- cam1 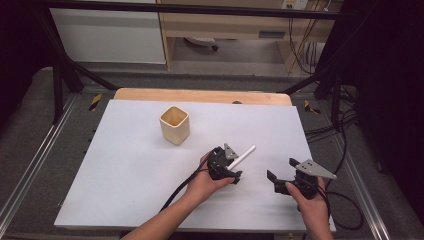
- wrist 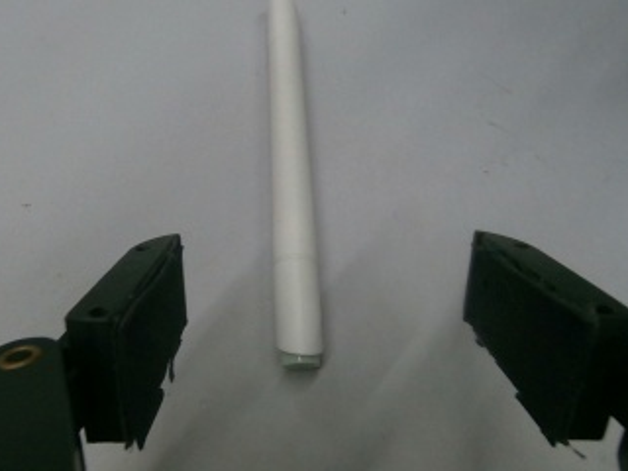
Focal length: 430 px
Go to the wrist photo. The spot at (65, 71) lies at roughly 16.2 cm from the camera.
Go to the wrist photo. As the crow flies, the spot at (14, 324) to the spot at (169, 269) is 7.1 cm.
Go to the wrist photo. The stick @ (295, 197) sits 13.3 cm from the camera.
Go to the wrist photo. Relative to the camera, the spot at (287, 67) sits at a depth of 15.5 cm.
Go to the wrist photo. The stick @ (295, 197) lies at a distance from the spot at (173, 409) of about 7.0 cm.
